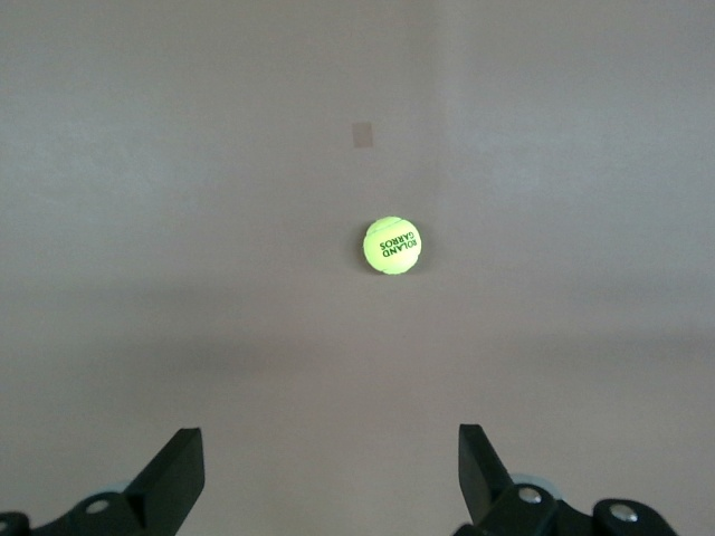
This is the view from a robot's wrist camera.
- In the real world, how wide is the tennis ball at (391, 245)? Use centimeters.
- Something like 6.6 cm.
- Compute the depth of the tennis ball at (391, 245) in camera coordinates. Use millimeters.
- About 490 mm from the camera.
